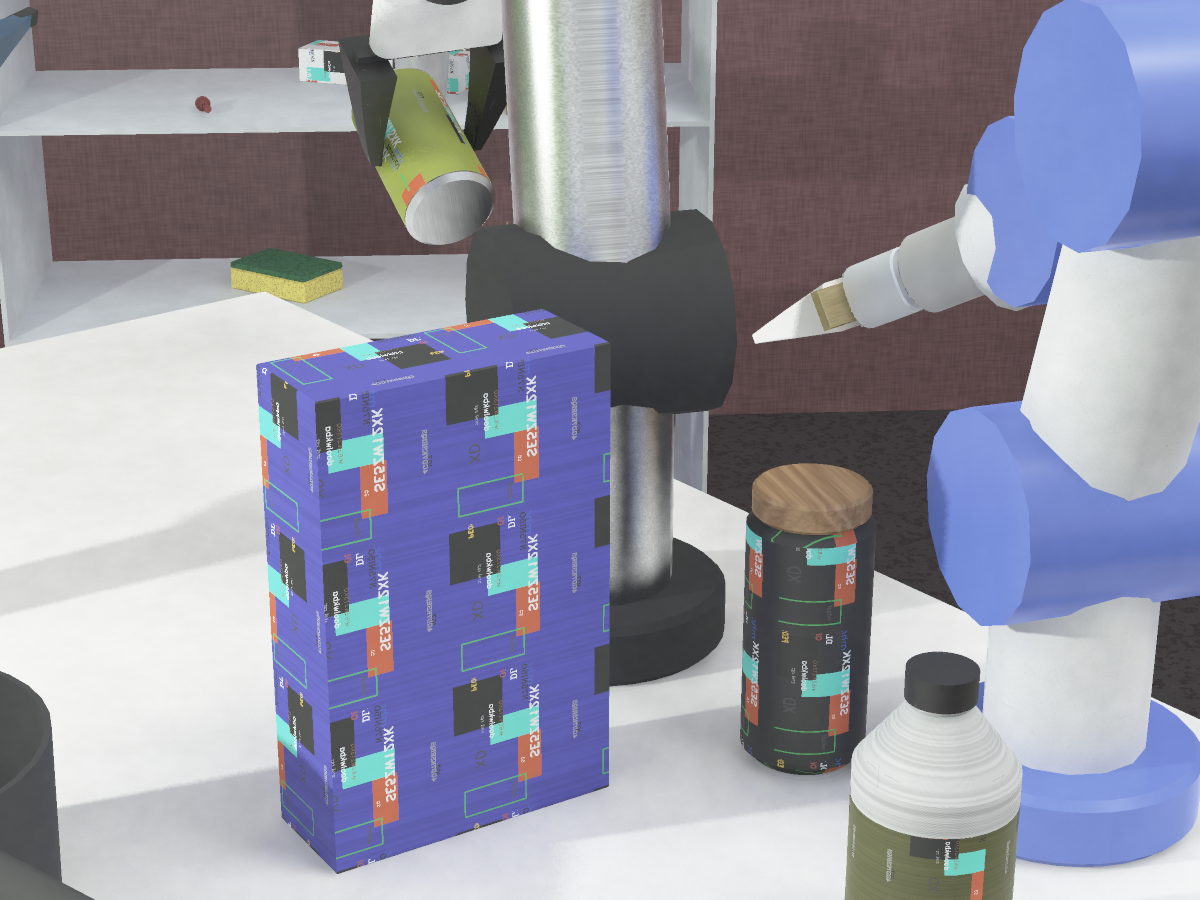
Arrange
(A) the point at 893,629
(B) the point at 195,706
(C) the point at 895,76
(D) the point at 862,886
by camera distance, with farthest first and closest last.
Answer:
(C) the point at 895,76 → (A) the point at 893,629 → (B) the point at 195,706 → (D) the point at 862,886

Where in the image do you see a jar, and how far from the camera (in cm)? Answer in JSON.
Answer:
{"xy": [807, 617], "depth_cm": 108.6}

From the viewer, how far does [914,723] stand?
912 millimetres

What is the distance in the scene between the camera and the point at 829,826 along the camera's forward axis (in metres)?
1.08

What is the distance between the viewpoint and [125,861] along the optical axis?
1.05m

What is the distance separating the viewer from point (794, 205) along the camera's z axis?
329.8 centimetres

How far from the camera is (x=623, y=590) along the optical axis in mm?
1222

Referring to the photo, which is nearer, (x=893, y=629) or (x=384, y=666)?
(x=384, y=666)

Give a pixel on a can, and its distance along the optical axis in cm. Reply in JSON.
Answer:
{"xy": [432, 165], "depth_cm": 153.1}

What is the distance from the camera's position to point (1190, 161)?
871 millimetres

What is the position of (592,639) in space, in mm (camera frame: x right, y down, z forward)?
(-4, 90, 1076)

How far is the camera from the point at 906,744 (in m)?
0.91

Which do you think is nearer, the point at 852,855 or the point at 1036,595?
the point at 852,855

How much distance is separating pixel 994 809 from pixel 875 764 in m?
0.05

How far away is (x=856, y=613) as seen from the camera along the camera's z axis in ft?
3.59

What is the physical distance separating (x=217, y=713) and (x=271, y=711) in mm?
28

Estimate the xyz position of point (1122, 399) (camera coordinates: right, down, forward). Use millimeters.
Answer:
(222, -22, 964)

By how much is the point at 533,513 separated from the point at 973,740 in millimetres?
236

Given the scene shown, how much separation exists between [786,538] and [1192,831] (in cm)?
23.8
